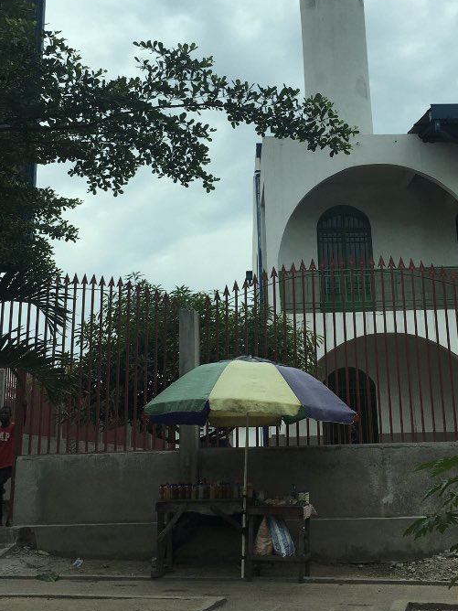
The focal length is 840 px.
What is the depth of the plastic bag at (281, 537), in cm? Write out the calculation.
Opposite edges: (277, 518), (284, 558)
Real size ~ 38.1 cm
Size in pixels = sqrt((284 - 277)**2 + (558 - 518)**2) = 41 px
Distance = focal length * real size / size in pixels = 840 * 38.1 / 41 = 780.6 cm
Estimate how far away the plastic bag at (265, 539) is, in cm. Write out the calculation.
Opposite edges: (265, 516), (265, 557)
Real size ~ 37.8 cm
Size in pixels = 557 - 516 = 41 px
Distance = focal length * real size / size in pixels = 840 * 37.8 / 41 = 774.4 cm
